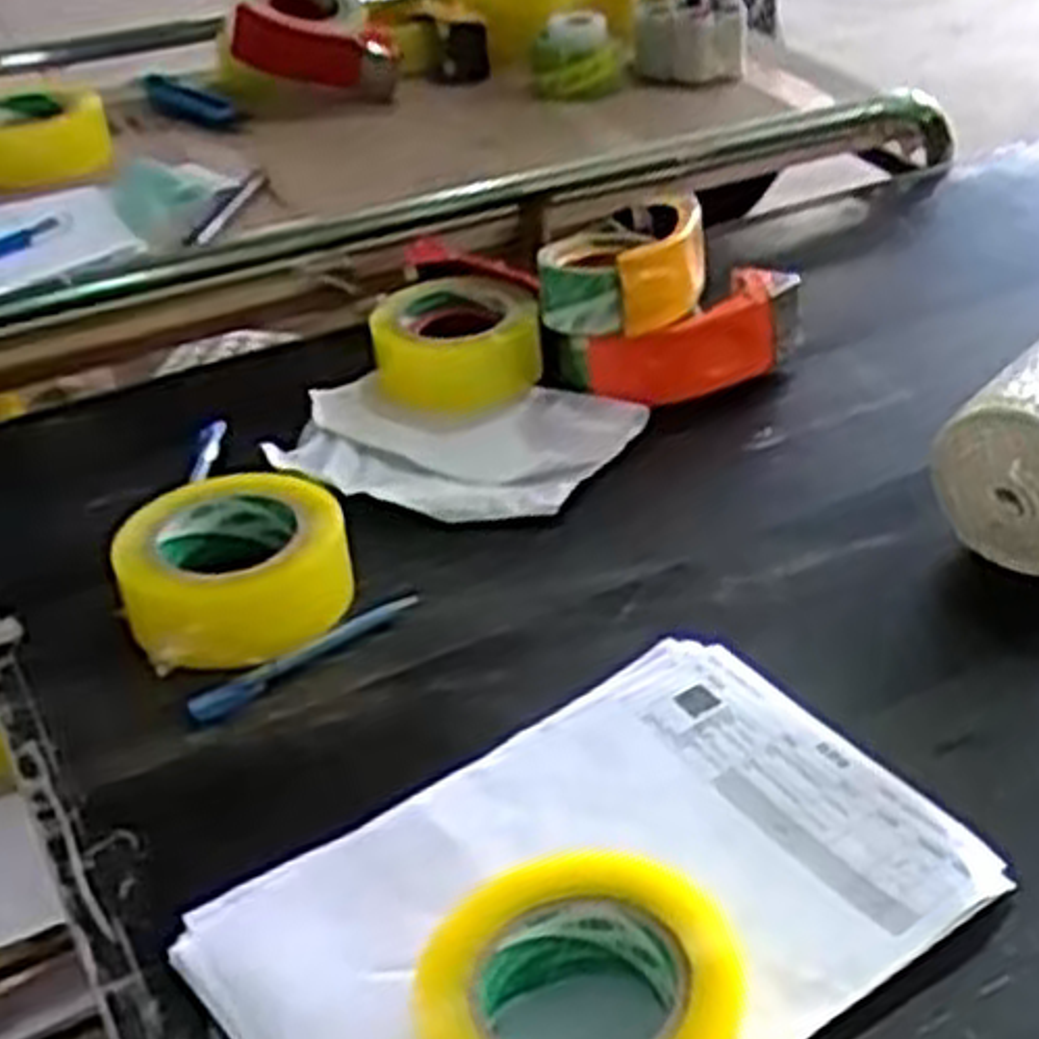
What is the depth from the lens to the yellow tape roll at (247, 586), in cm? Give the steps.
Opposite edges: (111, 570), (354, 570)
Real size across the line of sight ≈ 13.6 cm
Apparent size = 354 − 111 = 243 px
Focal length ≈ 1460 px
Depth = focal length × real size / apparent size = 1460 × 13.6 / 243 = 81.7 cm
